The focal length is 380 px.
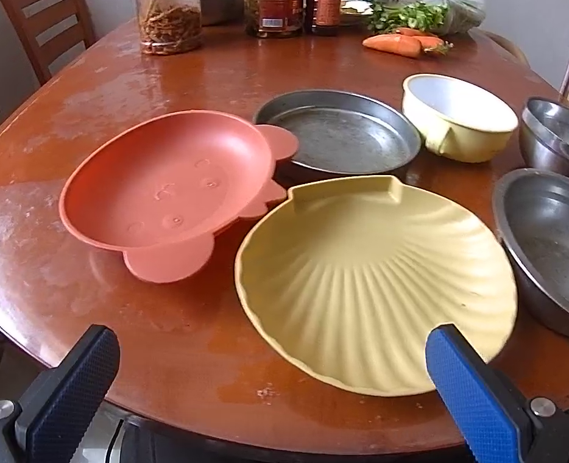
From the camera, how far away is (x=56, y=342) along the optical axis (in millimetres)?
171

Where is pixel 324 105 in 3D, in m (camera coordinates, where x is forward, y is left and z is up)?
(0.350, -0.039, 0.122)

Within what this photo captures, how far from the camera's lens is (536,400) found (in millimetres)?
68

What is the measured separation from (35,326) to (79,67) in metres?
0.446

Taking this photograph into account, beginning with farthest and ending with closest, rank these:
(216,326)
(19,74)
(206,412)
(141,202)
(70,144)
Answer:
(19,74), (70,144), (141,202), (216,326), (206,412)

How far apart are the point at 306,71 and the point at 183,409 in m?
0.404

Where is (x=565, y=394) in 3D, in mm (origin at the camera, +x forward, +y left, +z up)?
(154, -161, -94)

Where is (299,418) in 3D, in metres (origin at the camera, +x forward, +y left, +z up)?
(0.155, -0.007, -0.085)

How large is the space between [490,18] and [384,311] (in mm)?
1539

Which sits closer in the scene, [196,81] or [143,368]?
[143,368]

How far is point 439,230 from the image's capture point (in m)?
0.225

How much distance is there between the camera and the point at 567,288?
207mm

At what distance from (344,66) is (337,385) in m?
0.427

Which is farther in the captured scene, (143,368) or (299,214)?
(299,214)

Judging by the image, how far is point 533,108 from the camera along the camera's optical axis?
0.290 m

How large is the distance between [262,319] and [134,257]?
7.3 cm

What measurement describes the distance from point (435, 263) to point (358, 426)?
111 mm

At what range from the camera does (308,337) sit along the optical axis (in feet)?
0.579

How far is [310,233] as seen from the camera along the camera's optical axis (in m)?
0.223

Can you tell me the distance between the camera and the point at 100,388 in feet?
0.299

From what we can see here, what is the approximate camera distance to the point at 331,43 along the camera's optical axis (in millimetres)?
528

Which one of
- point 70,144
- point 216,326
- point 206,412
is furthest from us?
point 70,144
